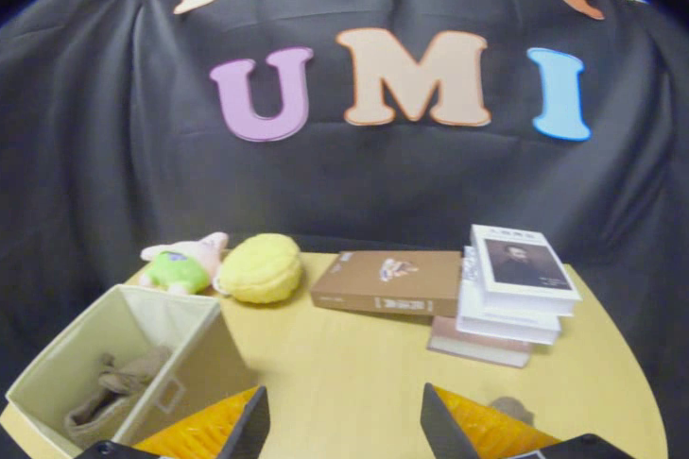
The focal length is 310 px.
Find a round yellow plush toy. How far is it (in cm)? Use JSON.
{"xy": [259, 275], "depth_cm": 53.7}
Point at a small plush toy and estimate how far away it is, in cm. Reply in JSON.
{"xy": [179, 270], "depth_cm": 56.4}
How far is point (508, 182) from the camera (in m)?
0.69
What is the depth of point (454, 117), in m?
0.63
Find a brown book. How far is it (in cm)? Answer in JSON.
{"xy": [402, 282], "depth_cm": 53.2}
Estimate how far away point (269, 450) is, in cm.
33.0
